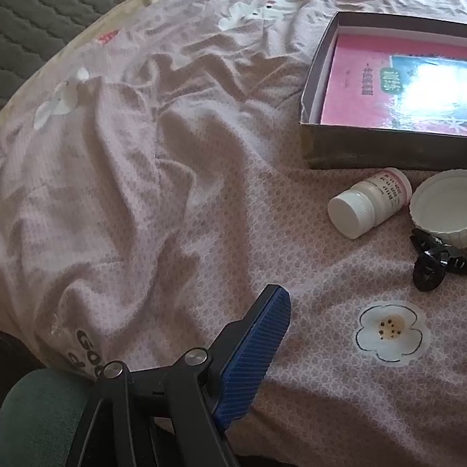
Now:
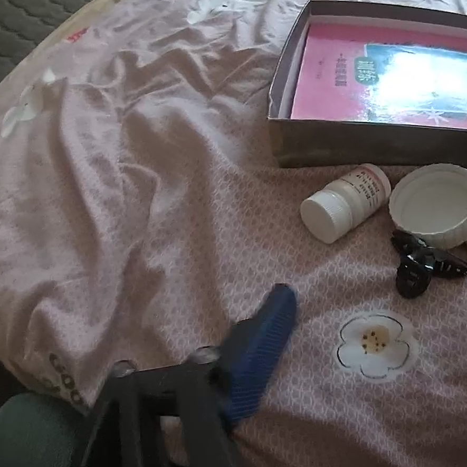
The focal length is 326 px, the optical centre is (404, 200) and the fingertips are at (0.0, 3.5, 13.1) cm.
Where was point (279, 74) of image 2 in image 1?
[310, 82]
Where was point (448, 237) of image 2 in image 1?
[462, 237]
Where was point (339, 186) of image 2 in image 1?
[364, 186]
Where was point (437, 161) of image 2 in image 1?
[455, 167]
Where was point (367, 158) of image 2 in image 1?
[390, 162]
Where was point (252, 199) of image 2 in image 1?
[284, 196]
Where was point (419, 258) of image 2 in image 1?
[435, 254]
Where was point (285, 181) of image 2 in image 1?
[314, 181]
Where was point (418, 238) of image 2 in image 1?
[435, 236]
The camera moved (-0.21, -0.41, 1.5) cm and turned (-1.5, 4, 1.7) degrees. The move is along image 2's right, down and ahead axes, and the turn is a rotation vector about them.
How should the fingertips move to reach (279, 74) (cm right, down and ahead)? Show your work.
Same point in image 1: (310, 82)
Lens distortion: too large to triangulate
Depth ≈ 19.7 cm
Right of the camera ≈ -8.4 cm
Down from the camera ≈ -8.6 cm
From the fingertips = (right, down, depth) - fingertips = (-8.4, -8.6, 19.7) - (0.0, 3.5, 13.1) = (-8.4, -12.1, 6.6) cm
Is that point where the fingertips would close? no
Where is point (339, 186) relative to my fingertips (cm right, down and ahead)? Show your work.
Same point in image 1: (364, 186)
Lens distortion: small
Corrected for the turn = (364, 186) rotated by (1.5, -4, -1.7) degrees = (340, 179)
Parallax in y = 179 - 186 = -7 px, too small to triangulate
Depth ≈ 16.2 cm
Right of the camera = (x - centre x) * depth / focal length = (339 - 404) * 16.2 / 326 = -3.2 cm
Down from the camera = (y - centre y) * depth / focal length = (186 - 200) * 16.2 / 326 = -0.7 cm
From the fingertips = (right, down, depth) - fingertips = (-3.2, -0.7, 16.2) - (0.0, 3.5, 13.1) = (-3.2, -4.2, 3.1) cm
Is that point where the fingertips would close? no
